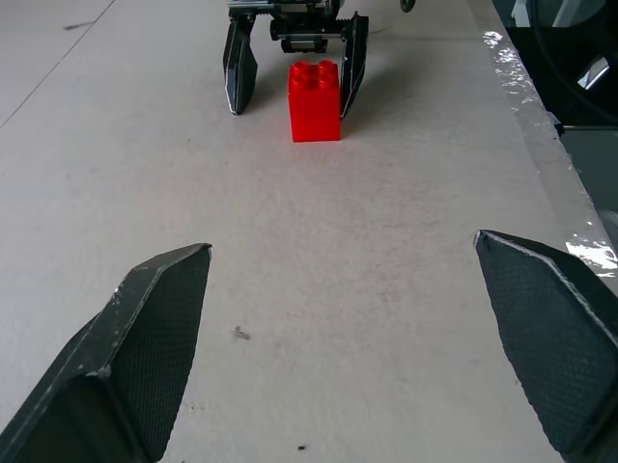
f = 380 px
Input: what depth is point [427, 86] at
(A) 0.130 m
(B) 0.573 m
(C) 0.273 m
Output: (C) 0.273 m
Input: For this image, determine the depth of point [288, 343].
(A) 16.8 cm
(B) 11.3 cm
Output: (A) 16.8 cm
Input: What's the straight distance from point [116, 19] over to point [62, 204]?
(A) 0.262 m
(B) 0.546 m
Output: (A) 0.262 m
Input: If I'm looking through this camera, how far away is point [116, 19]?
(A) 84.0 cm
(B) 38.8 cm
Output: (B) 38.8 cm
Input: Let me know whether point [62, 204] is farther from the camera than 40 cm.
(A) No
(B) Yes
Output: (A) No
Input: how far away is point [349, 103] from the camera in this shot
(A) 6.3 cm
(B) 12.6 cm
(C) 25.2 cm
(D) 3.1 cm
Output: (C) 25.2 cm
